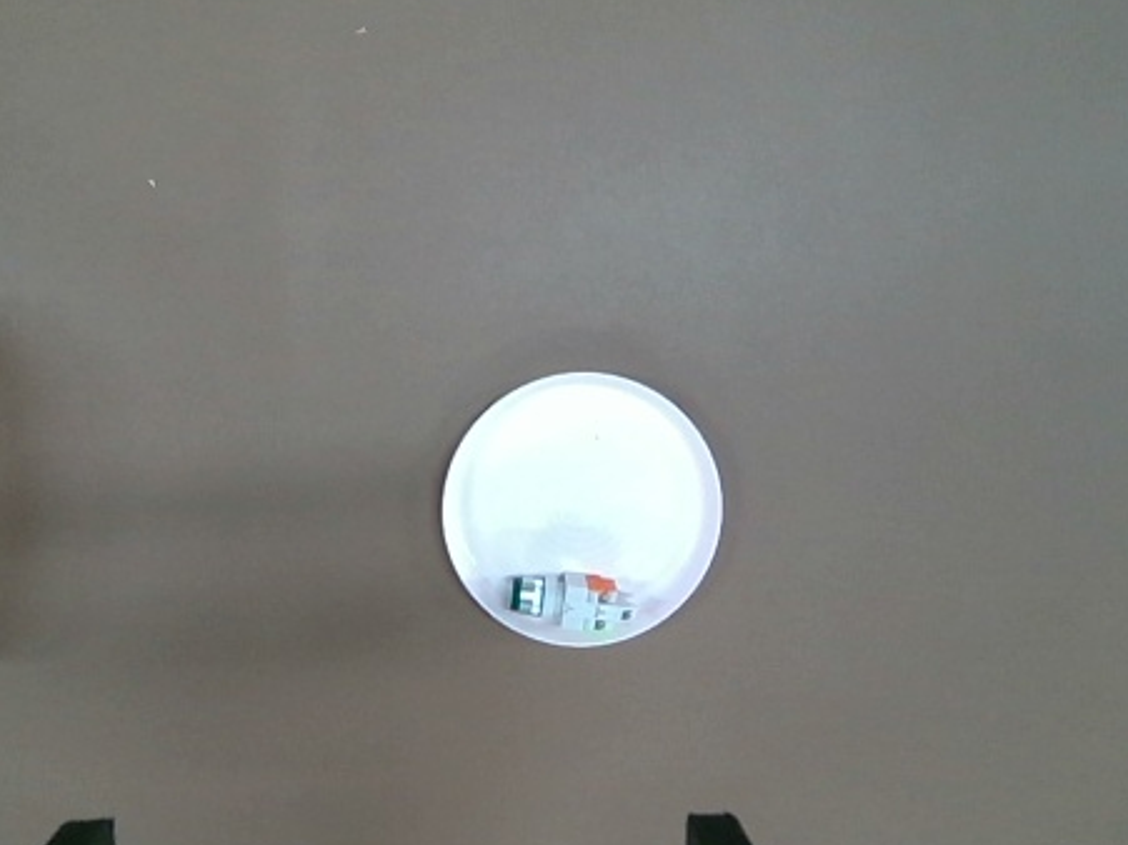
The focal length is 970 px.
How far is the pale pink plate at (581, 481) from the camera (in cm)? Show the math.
Actual size ≈ 18.7 cm
Edge pixels: (441, 510), (721, 510)
Apparent size = 721 - 441 = 280 px
Depth = focal length × actual size / apparent size = 970 × 18.7 / 280 = 64.8 cm
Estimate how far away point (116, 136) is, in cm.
63.2
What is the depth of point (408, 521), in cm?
66.5
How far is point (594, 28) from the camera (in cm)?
61.3
